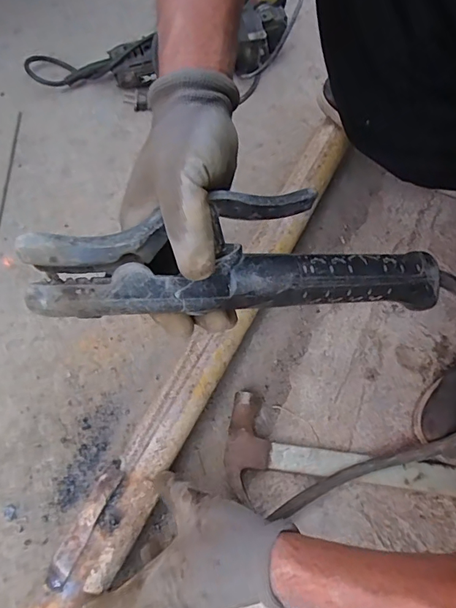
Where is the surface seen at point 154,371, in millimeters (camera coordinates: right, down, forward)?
(-86, 78, 519)

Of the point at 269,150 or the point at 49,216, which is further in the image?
the point at 269,150

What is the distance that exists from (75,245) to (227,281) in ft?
0.298

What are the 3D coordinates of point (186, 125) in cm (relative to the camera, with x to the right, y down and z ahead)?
(-2.4, -10.4, 26.2)

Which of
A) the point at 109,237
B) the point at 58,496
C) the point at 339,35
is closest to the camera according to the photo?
the point at 109,237

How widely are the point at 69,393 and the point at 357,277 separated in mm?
347

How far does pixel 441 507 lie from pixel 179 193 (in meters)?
0.397

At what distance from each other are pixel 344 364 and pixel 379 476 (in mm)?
126

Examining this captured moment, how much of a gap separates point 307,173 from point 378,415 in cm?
30.4

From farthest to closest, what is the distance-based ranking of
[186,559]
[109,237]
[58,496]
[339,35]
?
[58,496]
[339,35]
[186,559]
[109,237]

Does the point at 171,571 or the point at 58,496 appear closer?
the point at 171,571

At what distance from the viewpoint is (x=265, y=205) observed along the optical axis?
29.2 centimetres

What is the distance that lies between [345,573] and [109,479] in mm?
219

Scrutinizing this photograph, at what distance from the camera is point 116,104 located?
0.645 metres

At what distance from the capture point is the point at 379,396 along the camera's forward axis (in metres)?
0.490

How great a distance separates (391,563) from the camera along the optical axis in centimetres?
30.5

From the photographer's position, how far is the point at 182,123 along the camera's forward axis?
263 millimetres

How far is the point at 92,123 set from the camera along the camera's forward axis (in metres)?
0.638

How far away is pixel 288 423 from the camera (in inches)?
19.42

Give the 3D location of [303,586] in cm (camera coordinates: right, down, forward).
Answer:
(5.2, 19.5, 30.8)

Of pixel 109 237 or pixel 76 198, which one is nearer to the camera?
pixel 109 237

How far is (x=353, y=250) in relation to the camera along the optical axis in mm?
589

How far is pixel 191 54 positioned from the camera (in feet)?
0.921
